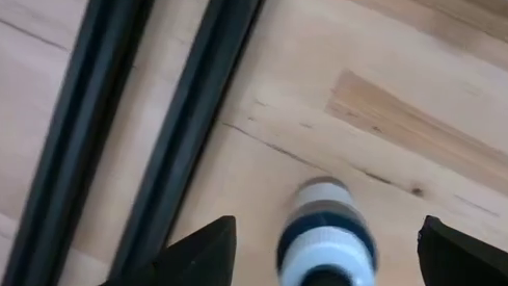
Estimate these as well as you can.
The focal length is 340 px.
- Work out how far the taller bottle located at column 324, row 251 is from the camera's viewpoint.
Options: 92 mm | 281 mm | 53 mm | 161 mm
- 92 mm
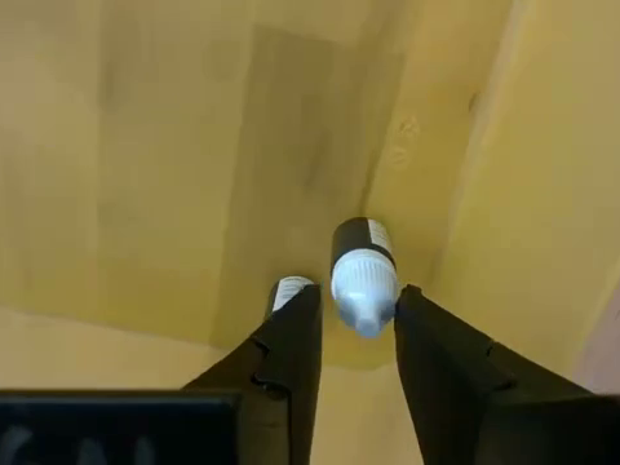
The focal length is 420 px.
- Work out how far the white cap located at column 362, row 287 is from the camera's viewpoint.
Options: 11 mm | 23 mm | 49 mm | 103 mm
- 103 mm
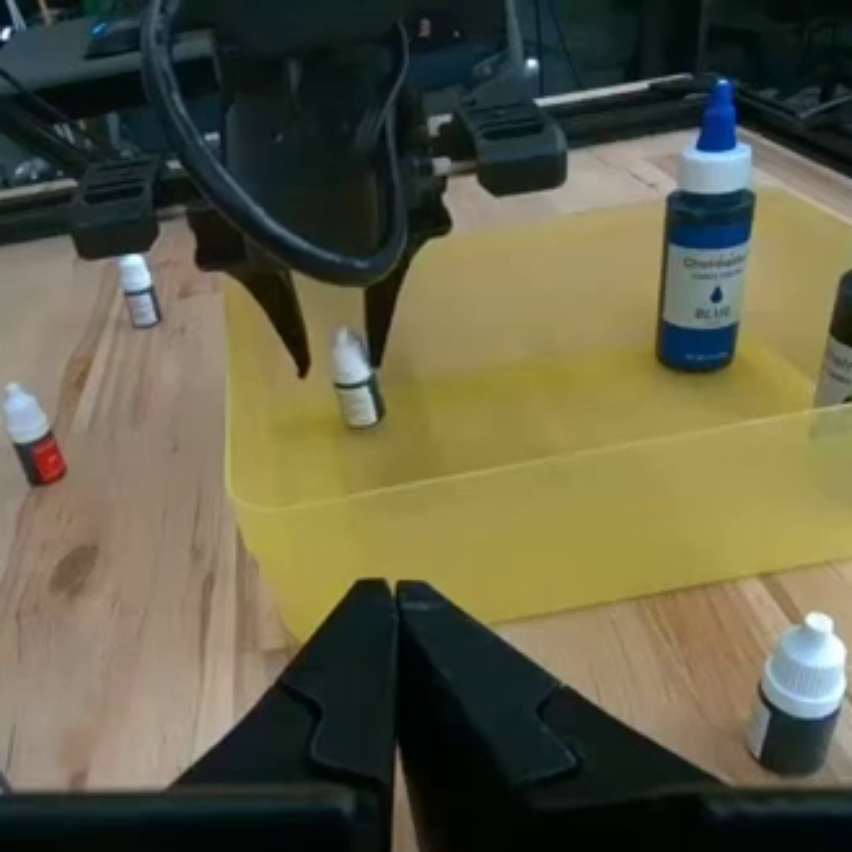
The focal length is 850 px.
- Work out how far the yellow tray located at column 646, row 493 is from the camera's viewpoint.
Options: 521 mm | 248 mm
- 248 mm
